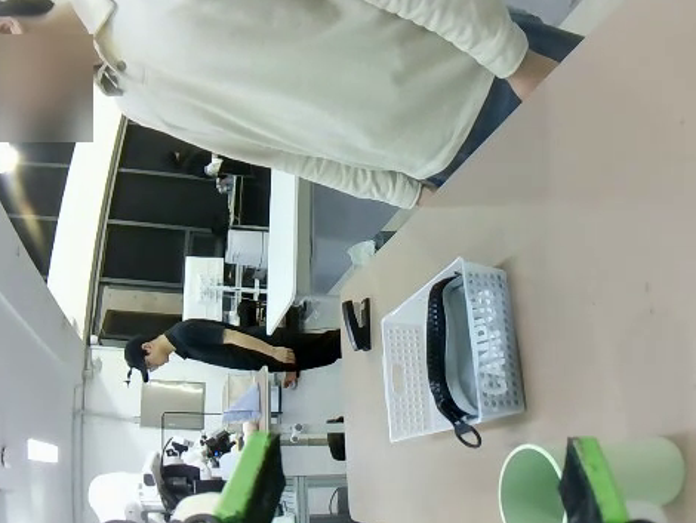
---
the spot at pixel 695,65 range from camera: 0.4 m.
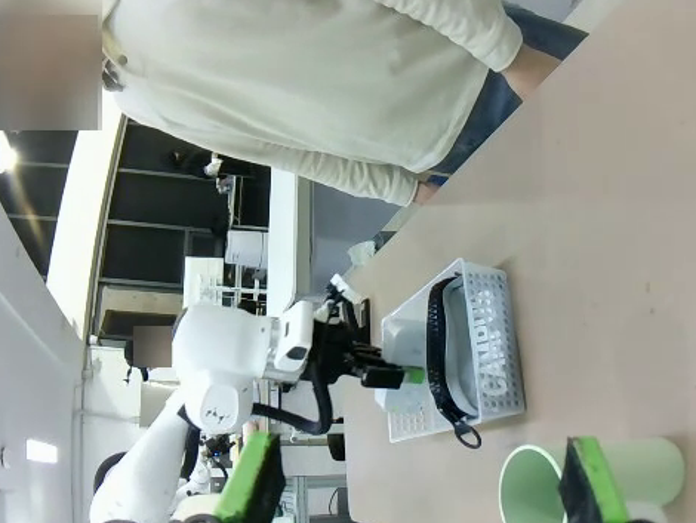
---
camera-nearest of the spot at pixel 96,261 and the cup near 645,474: The cup near 645,474.
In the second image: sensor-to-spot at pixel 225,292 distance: 5.0 m.
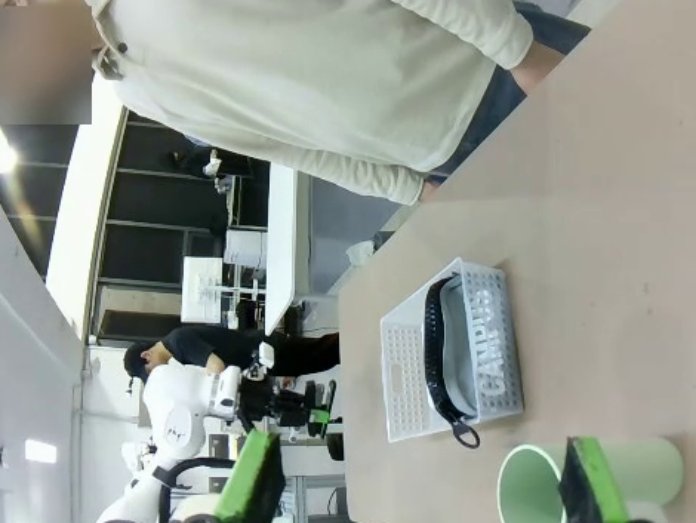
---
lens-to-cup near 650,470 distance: 0.4 m.
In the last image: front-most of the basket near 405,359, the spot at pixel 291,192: The basket near 405,359.
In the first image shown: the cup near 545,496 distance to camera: 0.4 m.
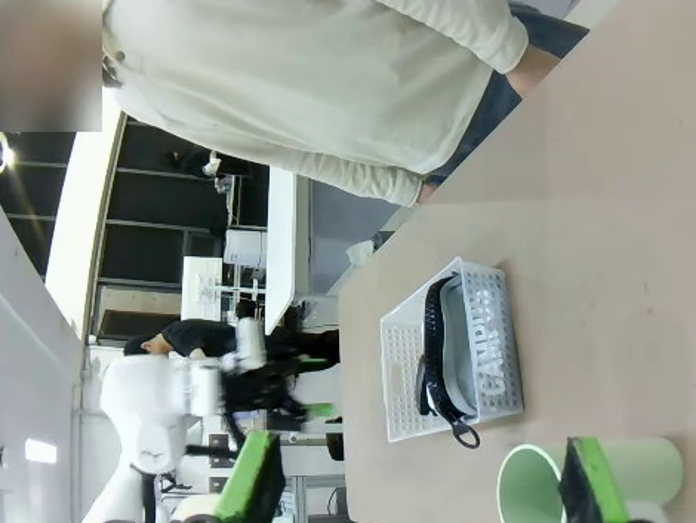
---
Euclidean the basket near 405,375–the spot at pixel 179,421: 0.4 m.
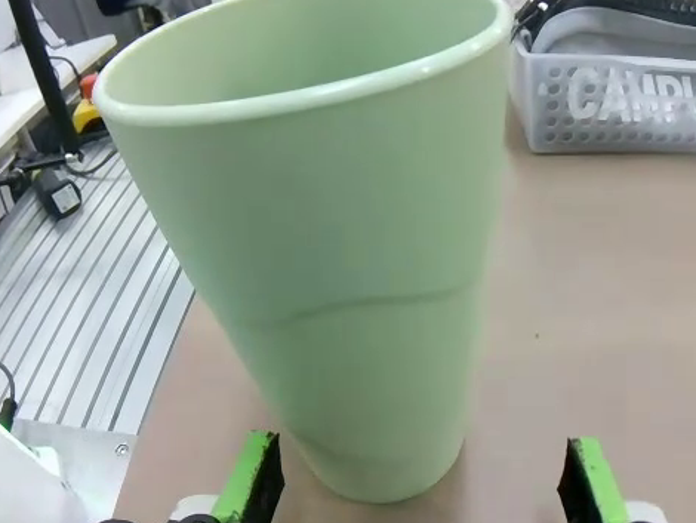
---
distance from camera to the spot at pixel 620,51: 0.3 m.
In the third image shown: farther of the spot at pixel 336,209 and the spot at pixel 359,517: The spot at pixel 336,209.
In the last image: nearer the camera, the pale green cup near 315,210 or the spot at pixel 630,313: The pale green cup near 315,210.
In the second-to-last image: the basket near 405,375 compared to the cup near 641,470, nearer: The cup.
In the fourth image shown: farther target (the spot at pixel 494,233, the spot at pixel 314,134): The spot at pixel 314,134.
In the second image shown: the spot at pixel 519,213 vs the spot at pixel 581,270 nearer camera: The spot at pixel 581,270.
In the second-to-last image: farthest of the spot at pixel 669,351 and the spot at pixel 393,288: The spot at pixel 393,288.
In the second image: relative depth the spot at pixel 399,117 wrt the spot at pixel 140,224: -5.3 m.
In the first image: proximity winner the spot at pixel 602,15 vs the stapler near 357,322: The stapler near 357,322.
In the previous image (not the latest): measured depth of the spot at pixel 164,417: 0.7 m.
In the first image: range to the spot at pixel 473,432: 0.7 m.
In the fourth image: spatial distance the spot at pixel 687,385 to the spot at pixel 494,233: 0.4 m.
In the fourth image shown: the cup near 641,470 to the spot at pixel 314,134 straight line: 0.7 m.
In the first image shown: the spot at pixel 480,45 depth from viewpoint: 0.6 m.
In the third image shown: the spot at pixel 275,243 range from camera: 2.4 m.
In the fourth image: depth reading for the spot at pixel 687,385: 0.4 m.
